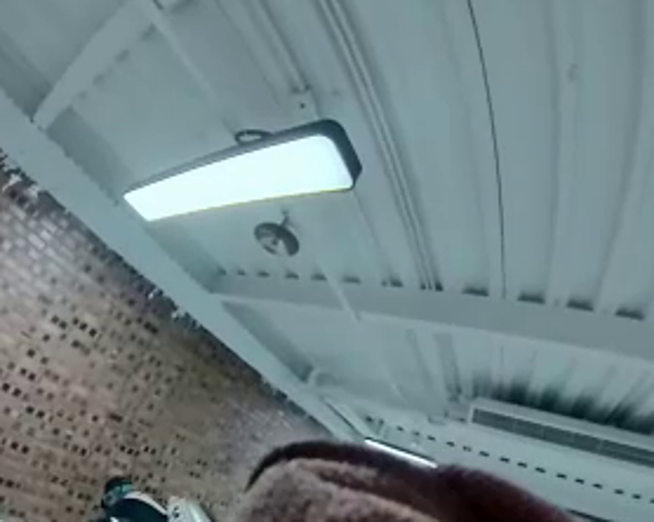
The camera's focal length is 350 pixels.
**I want to know how far the spot at pixel (356, 264) is from the camera.**
roughly 2.00 m

**Estimate the camera's range to the spot at pixel (231, 236).**
roughly 2.29 m

**Determine whether the spot at pixel (187, 384) or the spot at pixel (5, 429) is closer to the camera.**
the spot at pixel (5, 429)

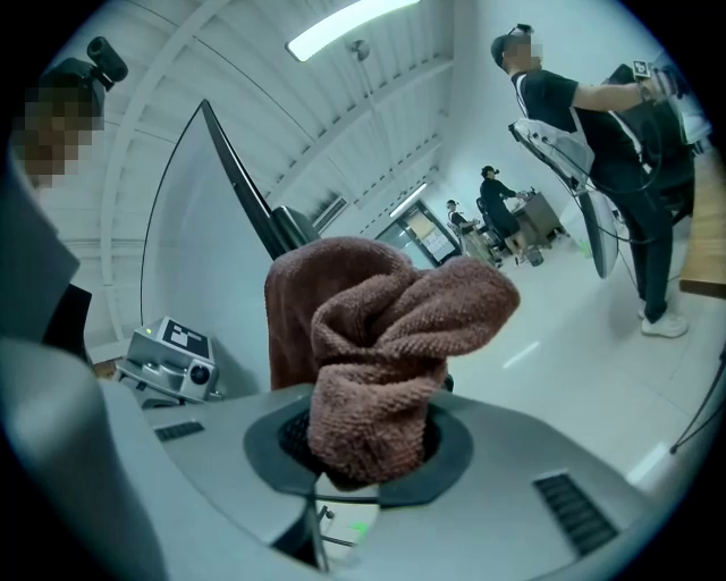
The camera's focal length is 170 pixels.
**I want to know how far the spot at pixel (377, 170) is from the camera.**
roughly 2.83 m

**Estimate the camera's range to the spot at pixel (412, 237).**
roughly 4.89 m

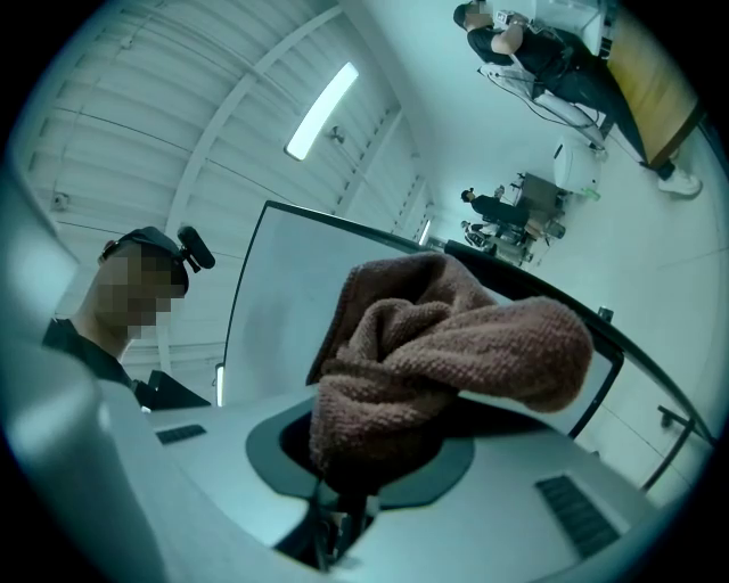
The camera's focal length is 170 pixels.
**I want to know how far the spot at pixel (442, 185) is from the camera.**
roughly 3.45 m

**Estimate the camera's range to the spot at pixel (501, 178).**
roughly 2.20 m

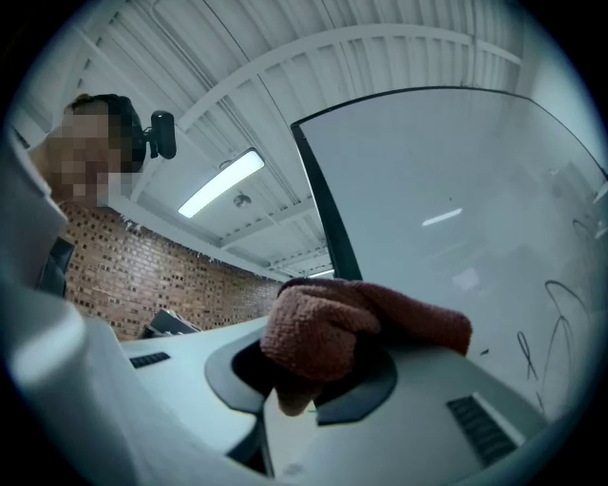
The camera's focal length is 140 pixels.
**I want to know how far the spot at pixel (260, 204) is from the camera.**
roughly 2.04 m

**Estimate the camera's range to the spot at pixel (268, 261).**
roughly 3.74 m

